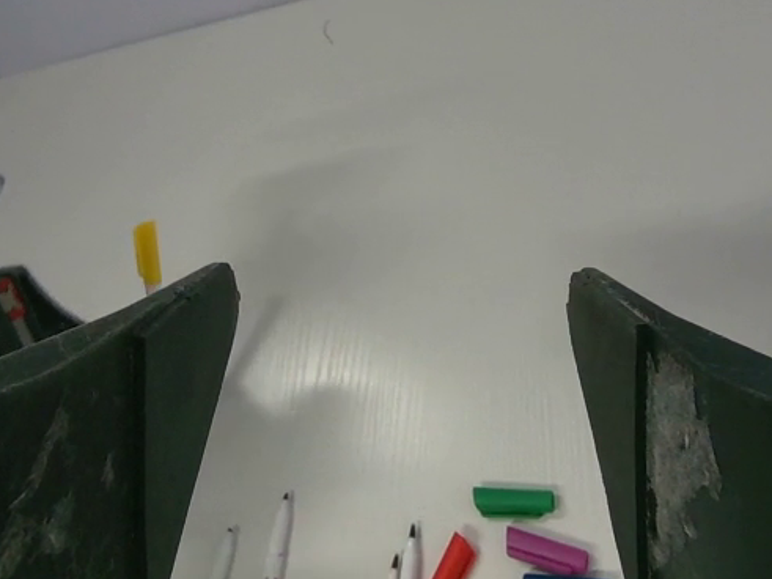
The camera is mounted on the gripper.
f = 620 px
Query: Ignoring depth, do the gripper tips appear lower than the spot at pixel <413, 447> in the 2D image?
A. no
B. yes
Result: A
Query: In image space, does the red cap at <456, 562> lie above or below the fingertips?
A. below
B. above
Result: A
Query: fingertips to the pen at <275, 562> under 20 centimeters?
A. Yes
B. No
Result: B
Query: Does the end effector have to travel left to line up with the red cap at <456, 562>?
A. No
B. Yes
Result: A
